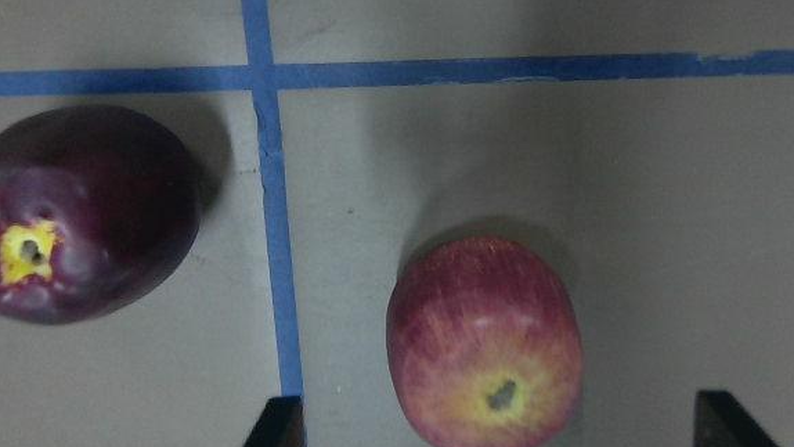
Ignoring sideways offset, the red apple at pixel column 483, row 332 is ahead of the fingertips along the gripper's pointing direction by 58mm.
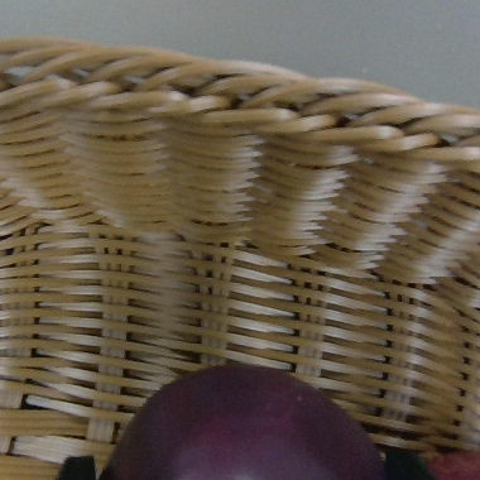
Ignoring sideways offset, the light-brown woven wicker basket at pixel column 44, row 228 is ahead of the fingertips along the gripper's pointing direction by 39mm.
